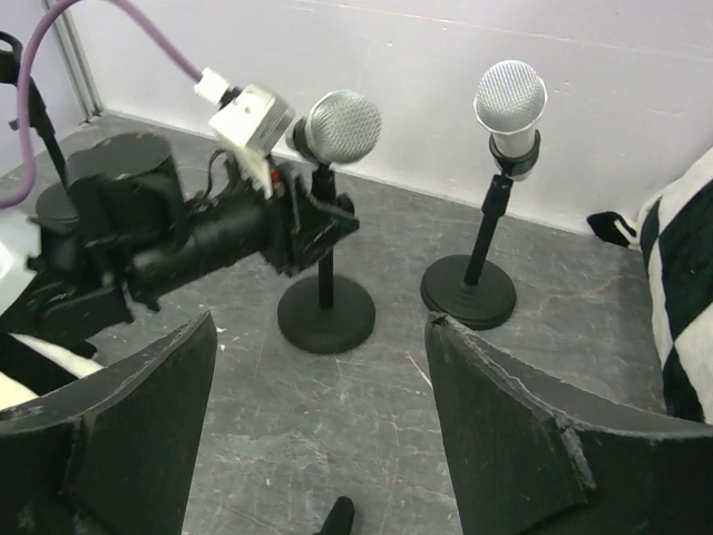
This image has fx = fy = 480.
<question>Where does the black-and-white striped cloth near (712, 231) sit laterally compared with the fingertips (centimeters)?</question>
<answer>33.9 cm right</answer>
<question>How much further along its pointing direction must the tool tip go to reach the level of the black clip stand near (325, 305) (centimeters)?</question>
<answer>~22.7 cm</answer>
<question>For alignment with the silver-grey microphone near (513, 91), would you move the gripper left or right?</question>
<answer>right</answer>
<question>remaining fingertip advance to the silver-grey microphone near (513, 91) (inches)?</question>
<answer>~8.5 in</answer>
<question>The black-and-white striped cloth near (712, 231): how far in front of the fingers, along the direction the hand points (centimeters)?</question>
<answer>~20.7 cm</answer>
